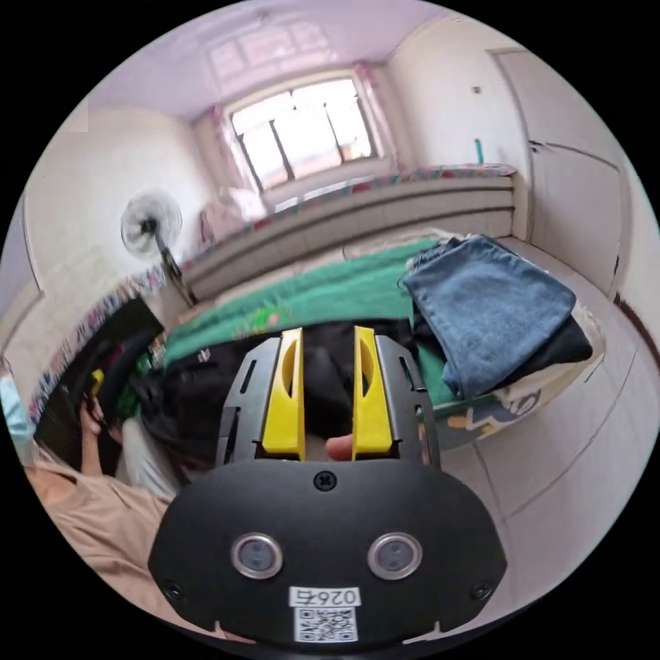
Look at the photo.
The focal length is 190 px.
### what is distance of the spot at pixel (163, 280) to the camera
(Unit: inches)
about 70.8 in

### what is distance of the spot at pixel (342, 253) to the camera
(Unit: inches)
about 51.5 in

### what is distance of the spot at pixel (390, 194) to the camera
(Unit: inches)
about 65.0 in

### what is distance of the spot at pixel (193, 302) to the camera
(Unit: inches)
about 73.2 in

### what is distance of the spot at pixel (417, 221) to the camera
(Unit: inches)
about 72.3 in

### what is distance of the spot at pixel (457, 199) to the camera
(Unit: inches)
about 65.4 in

